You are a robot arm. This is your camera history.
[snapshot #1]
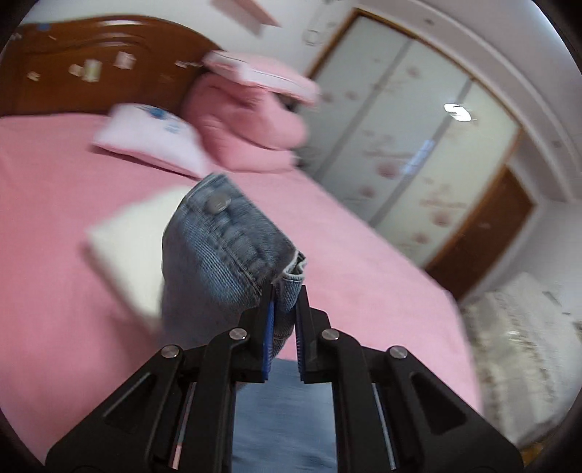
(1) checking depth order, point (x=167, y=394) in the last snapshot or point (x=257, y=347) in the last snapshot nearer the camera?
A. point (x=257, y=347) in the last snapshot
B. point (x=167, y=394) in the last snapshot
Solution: B.
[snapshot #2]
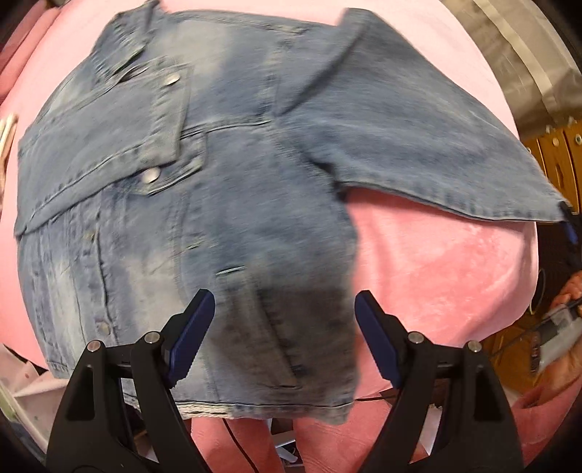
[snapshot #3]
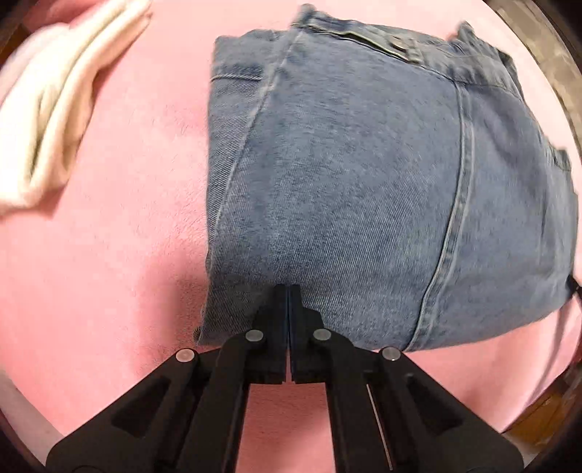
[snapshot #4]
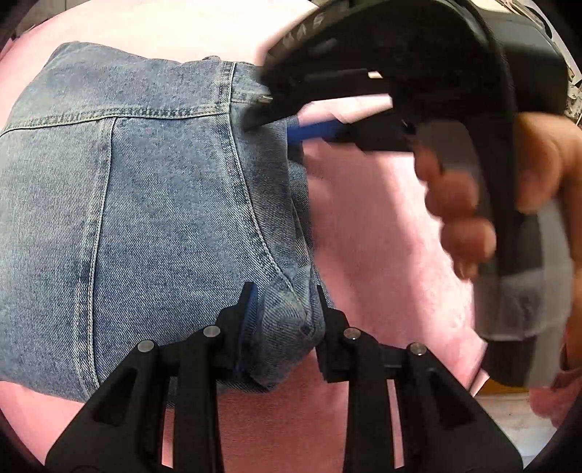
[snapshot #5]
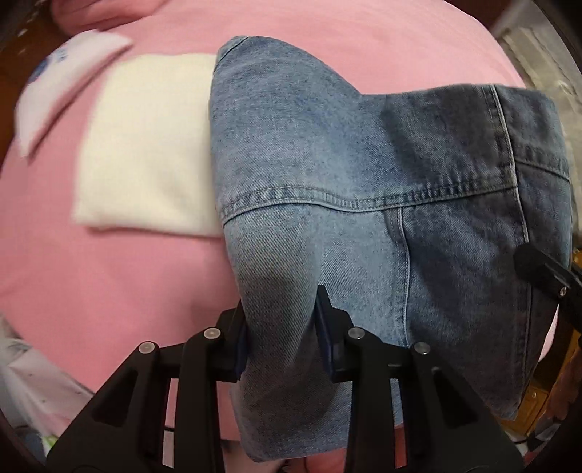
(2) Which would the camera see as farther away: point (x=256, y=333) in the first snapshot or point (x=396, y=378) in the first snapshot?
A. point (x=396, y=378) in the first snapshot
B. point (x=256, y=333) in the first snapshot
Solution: B.
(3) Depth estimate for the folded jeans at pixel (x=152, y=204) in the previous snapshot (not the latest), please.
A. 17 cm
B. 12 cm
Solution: B.
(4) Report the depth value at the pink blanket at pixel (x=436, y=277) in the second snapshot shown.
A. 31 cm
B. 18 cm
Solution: B.
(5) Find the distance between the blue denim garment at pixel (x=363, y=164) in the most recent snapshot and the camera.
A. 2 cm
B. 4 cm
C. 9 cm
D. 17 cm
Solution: D.
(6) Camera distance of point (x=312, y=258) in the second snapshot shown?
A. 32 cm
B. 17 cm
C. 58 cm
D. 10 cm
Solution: B.
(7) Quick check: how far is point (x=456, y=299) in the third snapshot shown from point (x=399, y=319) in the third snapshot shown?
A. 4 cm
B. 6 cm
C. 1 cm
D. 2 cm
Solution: B.
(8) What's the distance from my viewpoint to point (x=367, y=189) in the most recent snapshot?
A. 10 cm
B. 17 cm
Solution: B.
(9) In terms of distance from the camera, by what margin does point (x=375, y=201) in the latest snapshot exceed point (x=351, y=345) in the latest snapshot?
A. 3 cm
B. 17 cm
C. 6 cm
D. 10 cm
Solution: D.
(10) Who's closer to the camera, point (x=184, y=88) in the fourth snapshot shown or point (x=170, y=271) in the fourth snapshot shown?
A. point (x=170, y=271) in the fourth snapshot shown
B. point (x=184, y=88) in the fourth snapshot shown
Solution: A.
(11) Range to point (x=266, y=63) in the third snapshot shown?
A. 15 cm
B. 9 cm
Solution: A.
